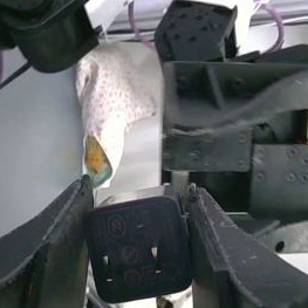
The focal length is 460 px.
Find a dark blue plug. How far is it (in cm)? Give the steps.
Position in the image: (137, 247)
Edges: (130, 200), (148, 298)
Span in pixels = sqrt((148 - 130)**2 + (298 - 200)**2) = 100 px
True span ~ 2.7 cm
Depth = focal length * true span / span in pixels = 460 * 2.7 / 100 = 12.4 cm
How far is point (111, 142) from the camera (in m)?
0.836
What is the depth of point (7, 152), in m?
0.586
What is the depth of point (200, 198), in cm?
12.8
